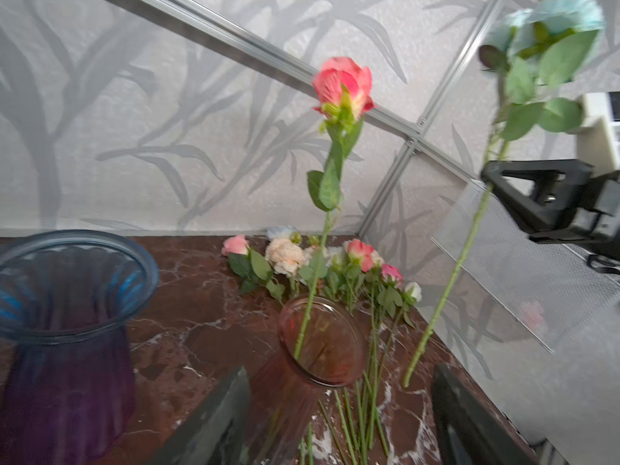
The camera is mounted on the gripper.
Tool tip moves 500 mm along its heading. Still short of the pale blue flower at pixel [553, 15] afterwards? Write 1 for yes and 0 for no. 0
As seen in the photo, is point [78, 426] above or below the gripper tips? Below
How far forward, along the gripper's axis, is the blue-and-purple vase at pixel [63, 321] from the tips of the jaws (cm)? 11.0 cm
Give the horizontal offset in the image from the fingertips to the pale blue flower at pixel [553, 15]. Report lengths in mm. Right by 207 mm
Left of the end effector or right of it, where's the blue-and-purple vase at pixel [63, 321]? Left
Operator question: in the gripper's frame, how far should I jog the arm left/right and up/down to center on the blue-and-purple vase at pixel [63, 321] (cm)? Left by 23.9 cm, down by 8.4 cm
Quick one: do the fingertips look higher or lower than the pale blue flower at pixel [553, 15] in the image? Lower
